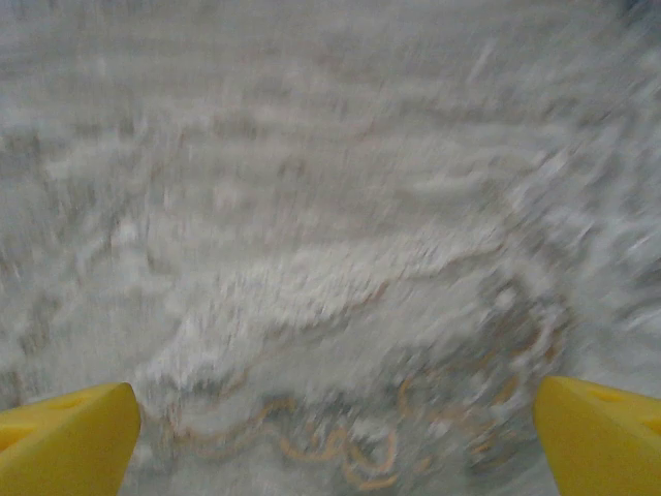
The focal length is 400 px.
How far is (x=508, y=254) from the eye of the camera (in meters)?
0.170

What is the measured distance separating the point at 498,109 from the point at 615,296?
0.406ft

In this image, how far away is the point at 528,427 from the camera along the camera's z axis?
5.11 inches

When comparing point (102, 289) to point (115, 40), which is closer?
point (102, 289)

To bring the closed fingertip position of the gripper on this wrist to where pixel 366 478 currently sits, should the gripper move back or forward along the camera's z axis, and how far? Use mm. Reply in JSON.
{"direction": "forward", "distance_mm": 31}

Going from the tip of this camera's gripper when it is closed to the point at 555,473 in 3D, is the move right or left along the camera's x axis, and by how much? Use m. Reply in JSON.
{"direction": "right", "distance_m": 0.048}

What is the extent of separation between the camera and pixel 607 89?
232mm

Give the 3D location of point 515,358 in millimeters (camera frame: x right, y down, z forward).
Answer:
(66, 39, 143)

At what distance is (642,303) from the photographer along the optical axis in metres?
0.152

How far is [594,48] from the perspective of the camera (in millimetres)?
259

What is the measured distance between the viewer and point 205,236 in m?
0.188

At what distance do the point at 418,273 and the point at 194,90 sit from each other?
195 millimetres

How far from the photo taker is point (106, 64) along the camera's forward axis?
29.4 centimetres

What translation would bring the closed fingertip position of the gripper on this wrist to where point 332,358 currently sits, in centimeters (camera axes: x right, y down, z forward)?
(-0.1, 0.5, 5.5)

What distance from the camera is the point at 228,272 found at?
175 millimetres

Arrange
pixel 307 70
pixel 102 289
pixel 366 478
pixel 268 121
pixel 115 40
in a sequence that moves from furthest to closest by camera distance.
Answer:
pixel 115 40
pixel 307 70
pixel 268 121
pixel 102 289
pixel 366 478

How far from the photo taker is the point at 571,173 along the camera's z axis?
195 mm

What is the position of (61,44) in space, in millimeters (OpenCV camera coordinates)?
(-215, -162, 317)

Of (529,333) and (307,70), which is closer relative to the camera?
(529,333)

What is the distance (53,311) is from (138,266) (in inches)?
1.51

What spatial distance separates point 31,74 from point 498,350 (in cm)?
35.6

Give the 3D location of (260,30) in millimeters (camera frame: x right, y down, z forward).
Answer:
(-55, -167, 307)

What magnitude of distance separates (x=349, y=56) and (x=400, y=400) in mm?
229

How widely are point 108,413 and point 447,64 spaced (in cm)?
26.3

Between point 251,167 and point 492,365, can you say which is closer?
point 492,365

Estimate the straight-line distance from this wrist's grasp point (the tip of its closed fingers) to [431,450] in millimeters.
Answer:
55

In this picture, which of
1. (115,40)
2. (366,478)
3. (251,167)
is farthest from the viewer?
(115,40)
